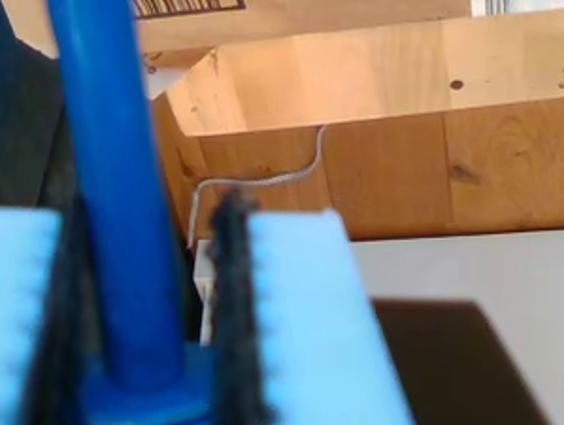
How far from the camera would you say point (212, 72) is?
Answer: 60.9 cm
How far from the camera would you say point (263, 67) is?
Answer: 60.7 cm
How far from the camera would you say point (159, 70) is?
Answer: 58.6 cm
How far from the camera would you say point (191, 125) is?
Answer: 65.1 cm
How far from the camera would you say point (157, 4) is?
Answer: 55.4 cm
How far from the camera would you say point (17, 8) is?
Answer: 56.8 cm
